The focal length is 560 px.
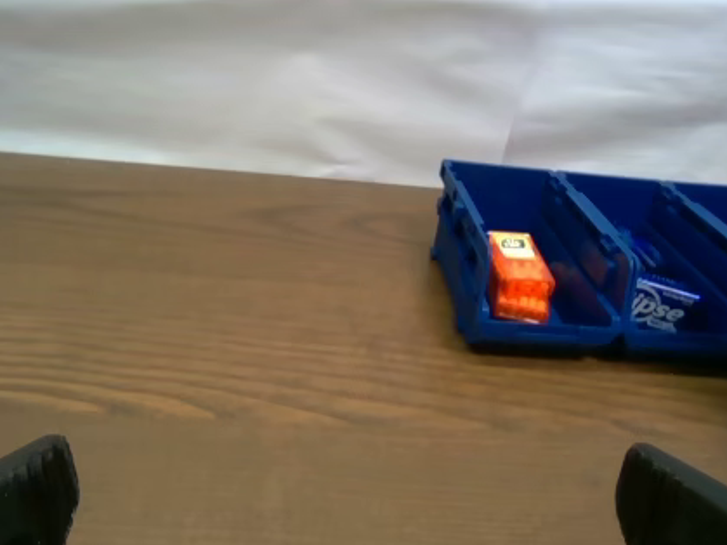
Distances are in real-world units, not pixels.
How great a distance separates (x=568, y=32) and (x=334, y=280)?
1.117 ft

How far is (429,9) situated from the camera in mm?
533

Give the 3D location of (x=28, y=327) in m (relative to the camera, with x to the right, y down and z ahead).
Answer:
(-0.223, 0.036, 0.361)

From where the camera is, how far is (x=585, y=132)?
60.9cm

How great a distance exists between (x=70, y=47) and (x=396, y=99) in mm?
329

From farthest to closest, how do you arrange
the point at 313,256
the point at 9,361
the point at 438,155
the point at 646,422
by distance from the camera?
the point at 438,155, the point at 313,256, the point at 646,422, the point at 9,361

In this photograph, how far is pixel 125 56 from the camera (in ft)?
1.785

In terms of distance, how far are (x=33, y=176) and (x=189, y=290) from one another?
0.852ft

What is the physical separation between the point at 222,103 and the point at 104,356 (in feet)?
1.057

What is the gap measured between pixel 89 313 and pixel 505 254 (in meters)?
0.304

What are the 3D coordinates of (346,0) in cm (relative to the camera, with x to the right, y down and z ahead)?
(-1.7, -25.6, 52.6)

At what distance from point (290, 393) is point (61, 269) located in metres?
0.215

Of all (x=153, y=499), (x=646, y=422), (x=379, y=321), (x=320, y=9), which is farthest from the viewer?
(x=320, y=9)

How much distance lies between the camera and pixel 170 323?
383 mm

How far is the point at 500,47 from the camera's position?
55.6cm

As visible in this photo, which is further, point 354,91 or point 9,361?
point 354,91

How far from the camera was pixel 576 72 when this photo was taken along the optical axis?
0.573 metres

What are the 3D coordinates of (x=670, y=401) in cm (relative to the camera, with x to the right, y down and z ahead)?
(20.3, 8.6, 38.2)

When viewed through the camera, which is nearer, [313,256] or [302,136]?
[313,256]

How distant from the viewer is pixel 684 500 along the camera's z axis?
3.07 inches

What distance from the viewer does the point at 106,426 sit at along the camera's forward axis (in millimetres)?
303

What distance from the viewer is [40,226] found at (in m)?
0.466

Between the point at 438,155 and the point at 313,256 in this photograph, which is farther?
the point at 438,155
